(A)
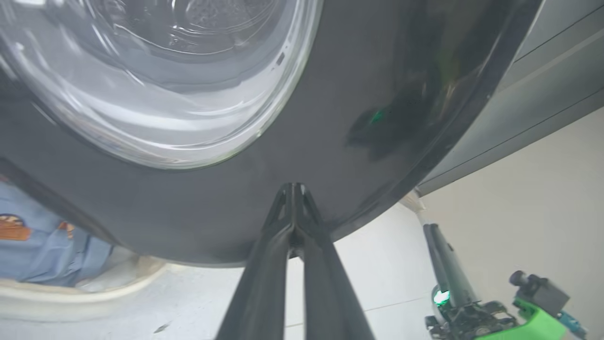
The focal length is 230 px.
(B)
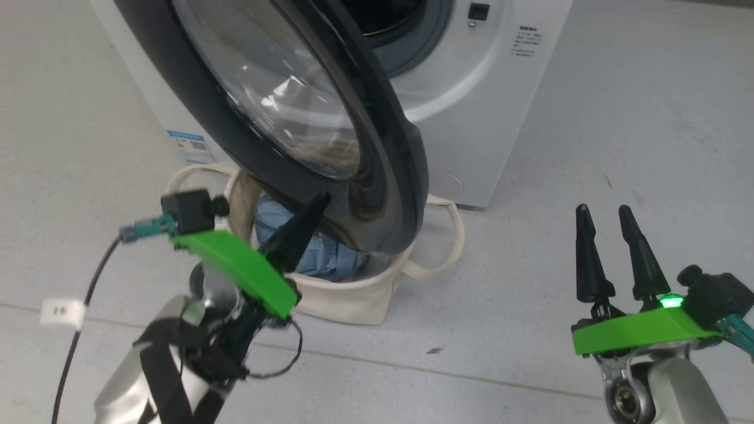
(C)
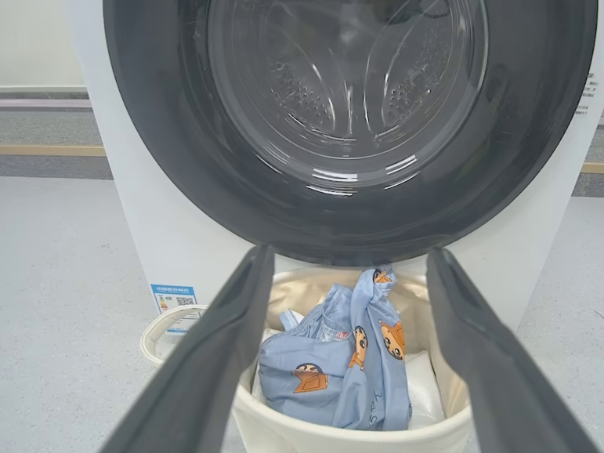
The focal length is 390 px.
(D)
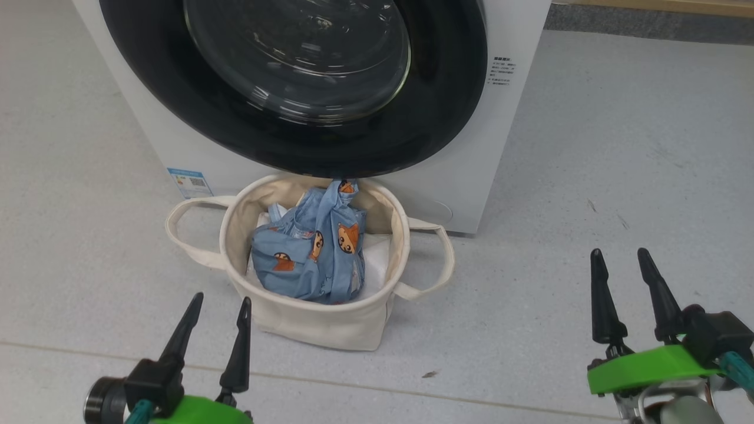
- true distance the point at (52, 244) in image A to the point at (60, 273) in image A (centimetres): 4.1
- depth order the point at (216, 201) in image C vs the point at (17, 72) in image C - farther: point at (17, 72) in image C
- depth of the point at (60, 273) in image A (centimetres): 27.5
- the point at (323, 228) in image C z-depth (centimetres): 48.8
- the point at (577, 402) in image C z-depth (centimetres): 54.6
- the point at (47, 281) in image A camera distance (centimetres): 26.1
